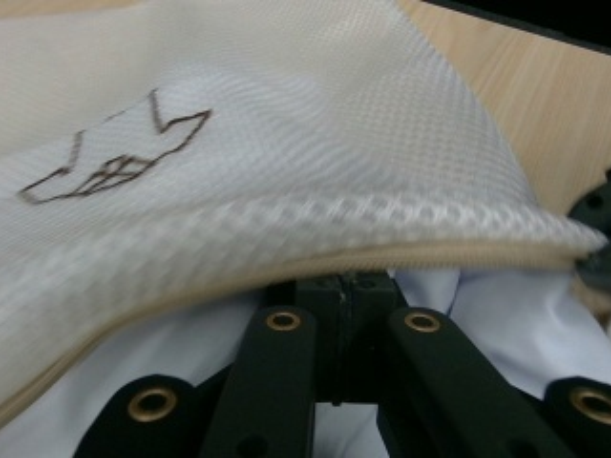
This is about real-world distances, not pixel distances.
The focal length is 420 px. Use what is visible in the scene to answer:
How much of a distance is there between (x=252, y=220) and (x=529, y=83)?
0.813 feet

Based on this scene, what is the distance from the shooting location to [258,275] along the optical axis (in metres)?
0.070

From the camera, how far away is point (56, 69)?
0.260m

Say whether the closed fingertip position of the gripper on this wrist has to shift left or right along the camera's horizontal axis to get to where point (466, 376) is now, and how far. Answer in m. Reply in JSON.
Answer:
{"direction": "right", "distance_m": 0.017}

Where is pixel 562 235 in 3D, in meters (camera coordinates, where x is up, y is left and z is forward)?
(-0.001, -0.049, 0.081)

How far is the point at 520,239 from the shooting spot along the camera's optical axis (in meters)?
0.069

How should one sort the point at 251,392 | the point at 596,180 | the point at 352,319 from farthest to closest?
the point at 596,180 → the point at 352,319 → the point at 251,392

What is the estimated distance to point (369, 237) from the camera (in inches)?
2.73

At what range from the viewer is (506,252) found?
0.070 m

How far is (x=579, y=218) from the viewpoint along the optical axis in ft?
0.300

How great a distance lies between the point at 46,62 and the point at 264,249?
0.279 metres

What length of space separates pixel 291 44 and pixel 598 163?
184mm

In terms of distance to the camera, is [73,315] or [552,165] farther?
[552,165]

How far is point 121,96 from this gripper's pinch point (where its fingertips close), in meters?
0.197

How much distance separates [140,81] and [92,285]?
22.1 cm

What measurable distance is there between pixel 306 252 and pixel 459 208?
0.026 meters

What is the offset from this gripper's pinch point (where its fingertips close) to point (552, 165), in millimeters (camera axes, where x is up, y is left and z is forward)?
(41, -123, 105)

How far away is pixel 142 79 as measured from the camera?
25.3cm

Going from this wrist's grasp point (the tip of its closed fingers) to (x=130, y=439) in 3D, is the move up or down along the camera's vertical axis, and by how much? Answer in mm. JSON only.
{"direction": "down", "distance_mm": 18}

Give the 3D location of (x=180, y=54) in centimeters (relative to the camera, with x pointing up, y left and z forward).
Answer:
(11.4, 8.1, 26.6)

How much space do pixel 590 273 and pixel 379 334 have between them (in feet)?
0.157

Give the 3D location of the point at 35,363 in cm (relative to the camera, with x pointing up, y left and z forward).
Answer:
(-2.3, 4.7, 7.0)

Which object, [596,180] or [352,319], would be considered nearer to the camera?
[352,319]

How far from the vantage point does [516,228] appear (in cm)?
6.9

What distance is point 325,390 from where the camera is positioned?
0.259 feet

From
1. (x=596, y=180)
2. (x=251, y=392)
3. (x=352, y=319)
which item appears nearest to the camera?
(x=251, y=392)

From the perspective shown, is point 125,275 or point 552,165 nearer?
point 125,275
